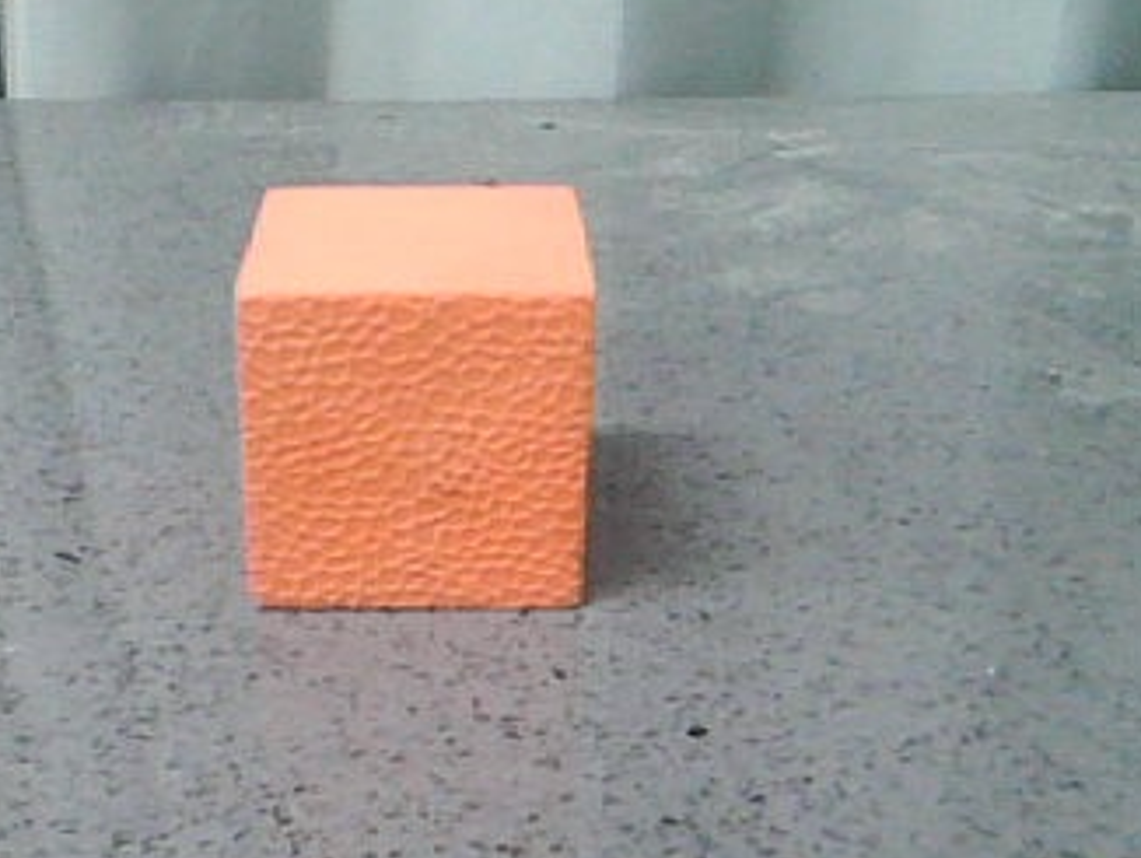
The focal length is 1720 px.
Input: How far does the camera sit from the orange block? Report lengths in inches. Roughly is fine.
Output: 11 inches
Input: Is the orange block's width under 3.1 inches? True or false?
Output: true
